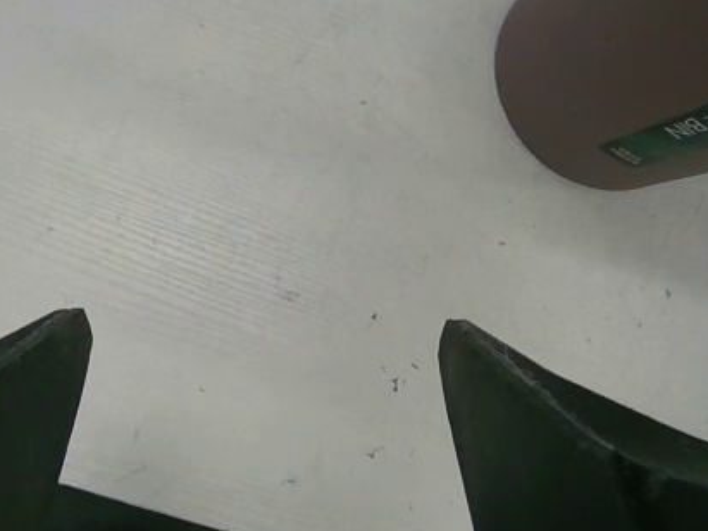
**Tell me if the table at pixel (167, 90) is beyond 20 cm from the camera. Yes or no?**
Yes

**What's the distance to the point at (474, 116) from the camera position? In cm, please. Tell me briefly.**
It's roughly 44.7 cm from the lens.

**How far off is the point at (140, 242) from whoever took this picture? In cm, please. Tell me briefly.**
Looks like 37.8 cm.

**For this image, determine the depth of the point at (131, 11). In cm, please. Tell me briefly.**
Roughly 39.1 cm.

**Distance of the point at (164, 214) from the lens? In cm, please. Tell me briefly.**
Close to 38.4 cm.

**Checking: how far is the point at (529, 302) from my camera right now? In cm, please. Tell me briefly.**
Around 44.2 cm.

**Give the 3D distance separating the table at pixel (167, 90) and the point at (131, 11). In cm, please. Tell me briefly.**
approx 5.3 cm

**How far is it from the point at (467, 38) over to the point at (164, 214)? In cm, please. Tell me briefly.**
Looks like 23.0 cm.

